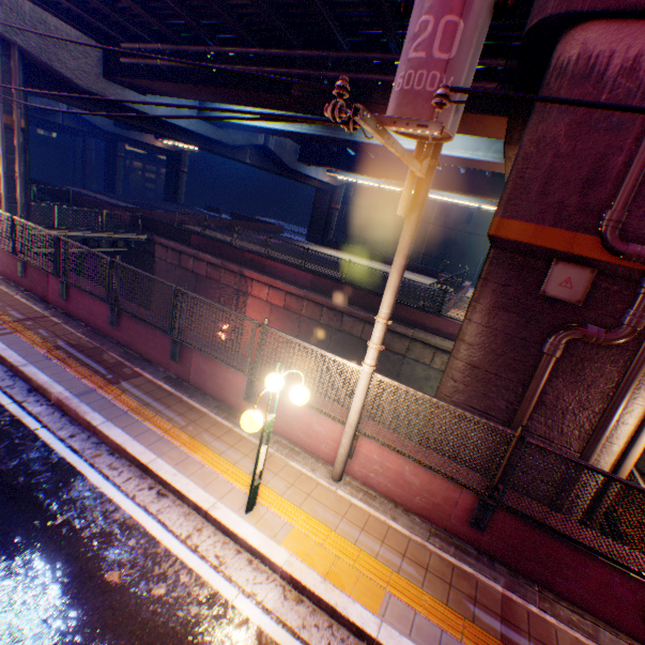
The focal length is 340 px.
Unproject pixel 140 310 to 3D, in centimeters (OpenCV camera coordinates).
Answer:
(-429, -28, 817)

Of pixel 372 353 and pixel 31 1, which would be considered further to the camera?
pixel 31 1

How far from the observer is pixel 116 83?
16.3m

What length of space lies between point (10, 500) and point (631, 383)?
9158 mm

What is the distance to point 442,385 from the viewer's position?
6.88m

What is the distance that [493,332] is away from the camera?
6.17 m

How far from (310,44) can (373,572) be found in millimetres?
13937

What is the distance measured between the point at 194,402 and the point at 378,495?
4.24 meters

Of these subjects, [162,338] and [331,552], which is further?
[162,338]

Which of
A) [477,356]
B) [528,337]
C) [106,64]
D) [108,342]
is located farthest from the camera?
[106,64]

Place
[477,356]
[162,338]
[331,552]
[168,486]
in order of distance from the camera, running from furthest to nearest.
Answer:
[162,338] → [477,356] → [168,486] → [331,552]

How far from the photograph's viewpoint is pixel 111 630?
3.80 m

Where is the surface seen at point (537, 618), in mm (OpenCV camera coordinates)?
(2959, 4069, 4696)

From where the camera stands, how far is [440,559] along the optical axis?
522 centimetres

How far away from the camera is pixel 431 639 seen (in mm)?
4185

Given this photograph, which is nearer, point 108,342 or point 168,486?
point 168,486

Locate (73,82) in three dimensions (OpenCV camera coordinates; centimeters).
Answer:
(-1084, -1044, 1499)

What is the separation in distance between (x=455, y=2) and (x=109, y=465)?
7.62 meters

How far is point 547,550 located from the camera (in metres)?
4.99

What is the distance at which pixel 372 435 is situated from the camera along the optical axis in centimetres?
583

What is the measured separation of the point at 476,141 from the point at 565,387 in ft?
39.3

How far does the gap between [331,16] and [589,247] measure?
910cm

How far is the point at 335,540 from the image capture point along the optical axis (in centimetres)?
514
